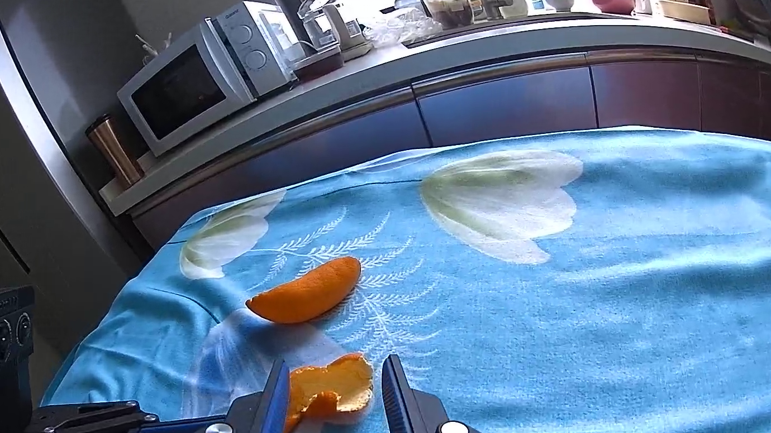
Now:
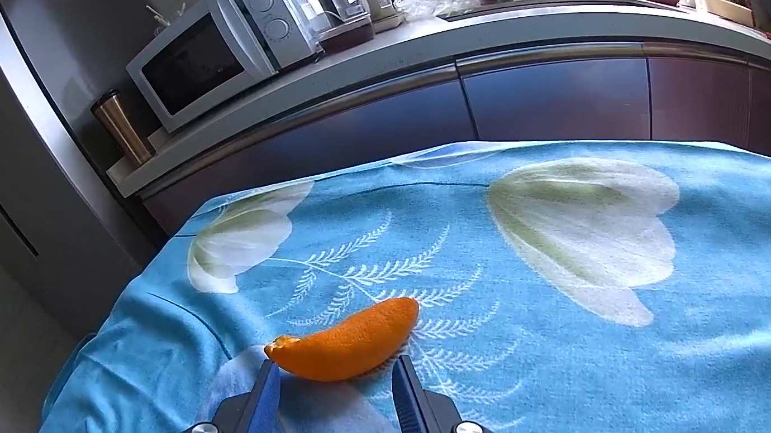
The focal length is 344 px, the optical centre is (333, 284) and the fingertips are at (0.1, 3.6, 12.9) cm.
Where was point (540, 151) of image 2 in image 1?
[466, 150]
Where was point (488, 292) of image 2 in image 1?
[415, 253]
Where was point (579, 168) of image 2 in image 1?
[496, 159]
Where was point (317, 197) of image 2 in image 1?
[289, 201]
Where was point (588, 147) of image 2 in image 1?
[506, 143]
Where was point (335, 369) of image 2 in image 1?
[298, 310]
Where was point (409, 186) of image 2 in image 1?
[360, 187]
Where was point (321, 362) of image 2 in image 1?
[287, 305]
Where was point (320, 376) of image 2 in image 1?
[287, 319]
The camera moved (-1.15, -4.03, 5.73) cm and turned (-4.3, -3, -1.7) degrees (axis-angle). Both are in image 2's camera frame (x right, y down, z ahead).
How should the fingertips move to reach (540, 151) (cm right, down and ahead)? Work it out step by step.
Same point in image 1: (466, 150)
Lens distortion: too large to triangulate
Depth ≈ 20.0 cm
Right of the camera ≈ 14.8 cm
Down from the camera ≈ -9.6 cm
From the fingertips = (right, down, depth) - fingertips = (14.8, -9.6, 20.0) - (0.1, 3.6, 12.9) = (14.7, -13.2, 7.1) cm
Would closing now pinch that exact spot? no
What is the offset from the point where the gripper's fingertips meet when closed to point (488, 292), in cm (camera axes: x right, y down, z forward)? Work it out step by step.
Same point in image 1: (415, 253)
Lens distortion: small
Without the rotation = (415, 253) rotated by (4.3, 3, 1.7) degrees = (436, 229)
Shift in y = 229 - 292 = -63 px
Pixels from centre = 229 - 284 = -55 px
Depth = (focal length · move down - pixels from centre · move ahead) / shift = (344 · (-4.03) - (-55) · 5.73) / (-63) = (-1386.32 - (-315.15)) / (-63) = -1071.17 / (-63) = 17.0 cm
Right of the camera ≈ 8.3 cm
Down from the camera ≈ 0.4 cm
From the fingertips = (right, down, depth) - fingertips = (8.3, 0.4, 17.0) - (0.1, 3.6, 12.9) = (8.2, -3.2, 4.1) cm
Would closing now pinch that exact spot? no
